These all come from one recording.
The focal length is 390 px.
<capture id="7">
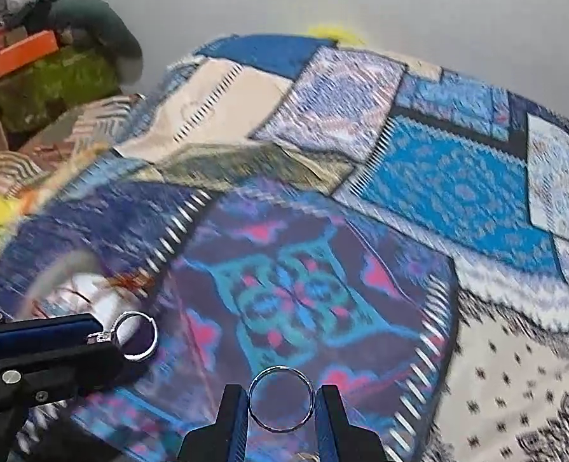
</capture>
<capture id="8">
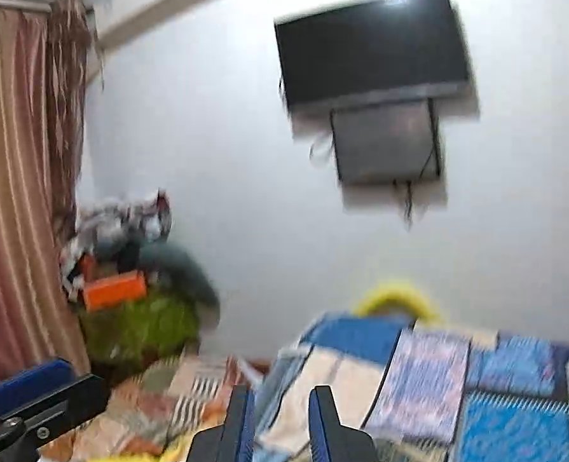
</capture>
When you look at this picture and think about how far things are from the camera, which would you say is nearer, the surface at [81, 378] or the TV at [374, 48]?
the surface at [81, 378]
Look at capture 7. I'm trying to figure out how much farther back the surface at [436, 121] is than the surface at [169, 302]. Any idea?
approx. 30.9cm
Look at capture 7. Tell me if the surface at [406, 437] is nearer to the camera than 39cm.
yes
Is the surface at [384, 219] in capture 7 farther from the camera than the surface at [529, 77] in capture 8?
no
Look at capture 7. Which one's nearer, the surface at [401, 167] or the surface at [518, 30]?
the surface at [401, 167]
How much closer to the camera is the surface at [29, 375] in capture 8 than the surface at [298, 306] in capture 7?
8.6cm
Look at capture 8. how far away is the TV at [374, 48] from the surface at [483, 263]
approx. 91.6cm
